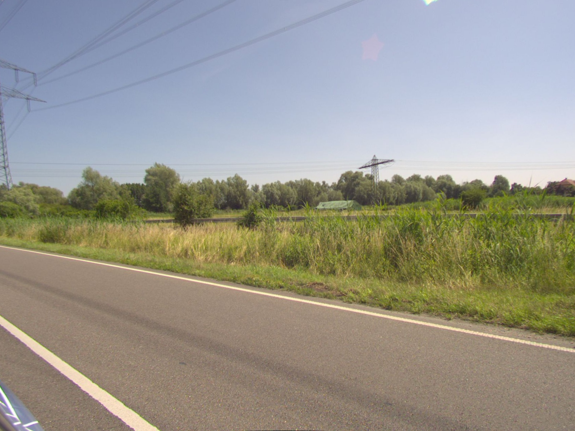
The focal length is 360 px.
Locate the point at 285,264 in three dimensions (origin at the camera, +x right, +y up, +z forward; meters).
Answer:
(-0.07, -1.38, 10.30)

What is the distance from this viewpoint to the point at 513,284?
652 cm

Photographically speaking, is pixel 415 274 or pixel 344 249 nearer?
pixel 415 274

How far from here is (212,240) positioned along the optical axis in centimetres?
1312

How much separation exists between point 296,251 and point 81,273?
605 centimetres

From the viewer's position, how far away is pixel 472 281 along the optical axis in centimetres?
709

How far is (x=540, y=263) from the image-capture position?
6.53m

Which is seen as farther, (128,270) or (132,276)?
(128,270)

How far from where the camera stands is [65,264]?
12.1 metres

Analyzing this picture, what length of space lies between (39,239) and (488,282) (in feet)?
87.6

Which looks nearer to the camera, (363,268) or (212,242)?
(363,268)

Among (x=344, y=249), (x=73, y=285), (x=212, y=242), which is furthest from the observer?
(x=212, y=242)

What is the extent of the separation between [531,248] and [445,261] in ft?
5.27

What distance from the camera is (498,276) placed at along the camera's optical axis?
688 cm

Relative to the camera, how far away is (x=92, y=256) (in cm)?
1388

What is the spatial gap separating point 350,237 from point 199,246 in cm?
615

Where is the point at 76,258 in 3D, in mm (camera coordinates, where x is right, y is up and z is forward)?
(-8335, -1634, 14084)

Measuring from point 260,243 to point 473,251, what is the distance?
658cm

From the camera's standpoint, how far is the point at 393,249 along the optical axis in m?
9.04

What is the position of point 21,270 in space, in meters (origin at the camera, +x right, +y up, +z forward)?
(-8.01, -1.62, 10.74)

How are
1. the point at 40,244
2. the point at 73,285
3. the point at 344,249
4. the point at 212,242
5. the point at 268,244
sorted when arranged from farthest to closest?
the point at 40,244 > the point at 212,242 > the point at 268,244 > the point at 344,249 > the point at 73,285

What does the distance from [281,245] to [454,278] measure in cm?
550

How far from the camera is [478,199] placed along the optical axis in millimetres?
73496
